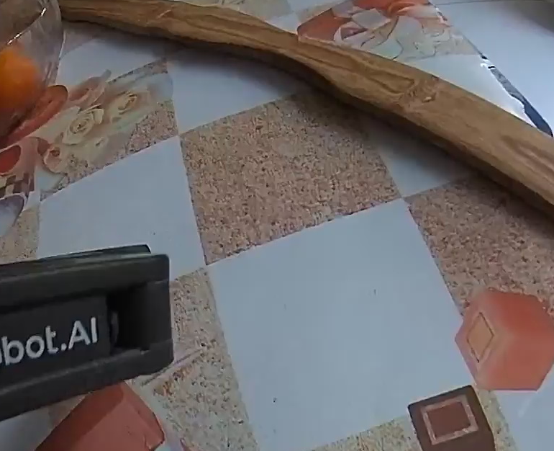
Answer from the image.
<question>Estimate the camera's range to point (434, 261). (in centimetres) Roughly is fine. Digits only.</question>
<answer>12</answer>
<question>How far away does point (443, 411) sit from the point where this was shot in centimetres? Roughly is fine. Digits only.</question>
<answer>10</answer>
<question>What's the range from the camera to point (50, 184) in centimetres? Roughly is fine. Digits only.</question>
<answer>18</answer>
